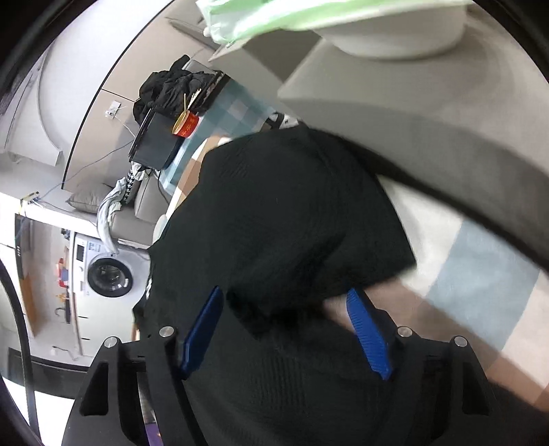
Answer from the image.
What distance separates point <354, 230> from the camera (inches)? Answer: 4.3 in
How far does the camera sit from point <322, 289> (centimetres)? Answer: 11.4 cm
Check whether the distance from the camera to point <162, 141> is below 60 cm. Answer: no
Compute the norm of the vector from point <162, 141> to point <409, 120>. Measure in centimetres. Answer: 93.0 cm
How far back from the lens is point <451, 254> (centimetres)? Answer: 8.9 cm
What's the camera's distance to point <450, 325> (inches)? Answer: 3.2 in
